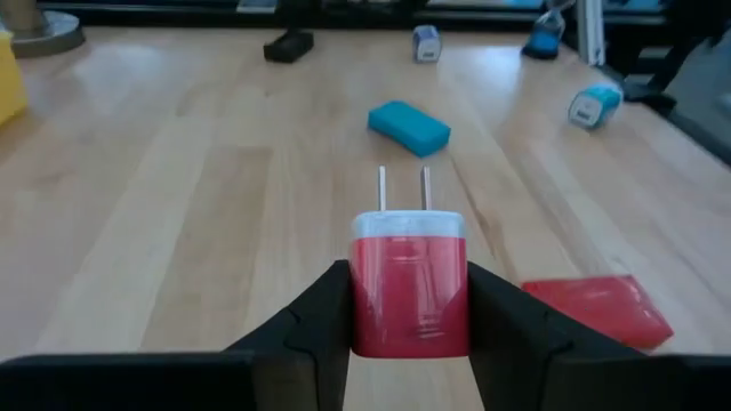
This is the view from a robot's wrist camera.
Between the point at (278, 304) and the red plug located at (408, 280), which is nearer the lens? The red plug located at (408, 280) is closer.
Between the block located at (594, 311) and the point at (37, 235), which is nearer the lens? The block located at (594, 311) is closer.
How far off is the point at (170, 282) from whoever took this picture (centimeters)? Roughly 19.7 cm.
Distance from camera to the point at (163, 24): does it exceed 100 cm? No
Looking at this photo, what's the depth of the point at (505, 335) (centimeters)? 7.3 cm.
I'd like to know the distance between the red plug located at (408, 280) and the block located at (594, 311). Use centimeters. That's roughly 13.9 cm.
